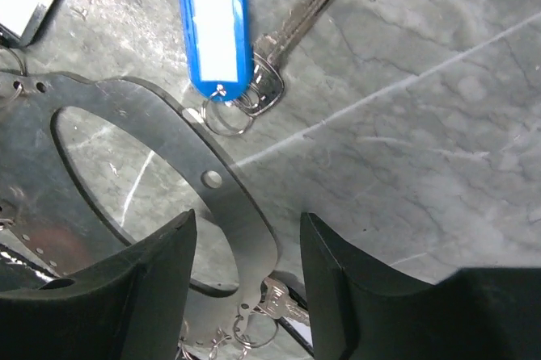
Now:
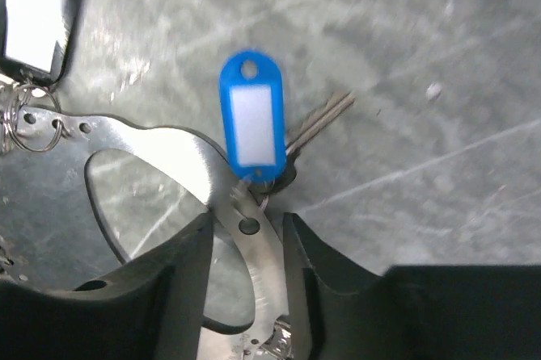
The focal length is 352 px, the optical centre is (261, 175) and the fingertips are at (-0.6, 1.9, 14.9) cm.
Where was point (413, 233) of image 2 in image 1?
[439, 159]
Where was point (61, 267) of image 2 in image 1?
[54, 227]
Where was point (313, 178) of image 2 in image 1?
[305, 93]
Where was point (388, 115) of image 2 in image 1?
[387, 0]
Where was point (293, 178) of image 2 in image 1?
[282, 95]
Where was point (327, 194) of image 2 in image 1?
[326, 112]
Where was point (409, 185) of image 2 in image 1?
[426, 93]
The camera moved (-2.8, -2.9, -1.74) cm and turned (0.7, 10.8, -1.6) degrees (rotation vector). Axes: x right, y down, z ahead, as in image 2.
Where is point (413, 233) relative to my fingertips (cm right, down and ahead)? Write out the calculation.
Match in image 1: (439, 159)
Lens distortion: small
Corrected for the turn = (439, 159) rotated by (-0.7, -10.8, 1.6) degrees = (362, 168)
Parallax in y = 168 - 233 = -65 px
Pixels from centre = 168 - 175 = -7 px
Depth = (focal length * move down - pixels from centre * move ahead) / parallax = (352 * (-2.9) - (-7) * (-1.74)) / (-65) = (-1020.8 - 12.18) / (-65) = -1032.98 / (-65) = 15.9 cm
Right of the camera = (x - centre x) * depth / focal length = (413 - 261) * 15.9 / 352 = 6.9 cm
Down from the camera = (y - centre y) * depth / focal length = (233 - 175) * 15.9 / 352 = 2.6 cm
Offset = (right, down, depth) - fingertips = (6.9, 2.6, 15.9) - (-0.6, 1.9, 14.9) = (7.5, 0.7, 1.0) cm
Between the fingers? no
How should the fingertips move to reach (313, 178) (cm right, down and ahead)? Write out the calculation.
Match in image 1: (305, 93)
Lens distortion: small
Corrected for the turn = (305, 93) rotated by (-0.7, -10.8, 1.6) degrees = (241, 98)
Parallax in y = 98 - 178 = -80 px
Pixels from centre = 98 - 175 = -77 px
Depth = (focal length * move down - pixels from centre * move ahead) / parallax = (352 * (-2.9) - (-77) * (-1.74)) / (-80) = (-1020.8 - 133.98) / (-80) = -1154.78 / (-80) = 14.4 cm
Right of the camera = (x - centre x) * depth / focal length = (313 - 261) * 14.4 / 352 = 2.1 cm
Down from the camera = (y - centre y) * depth / focal length = (178 - 175) * 14.4 / 352 = 0.1 cm
Offset = (right, down, depth) - fingertips = (2.1, 0.1, 14.4) - (-0.6, 1.9, 14.9) = (2.7, -1.8, -0.5) cm
Between the fingers? maybe
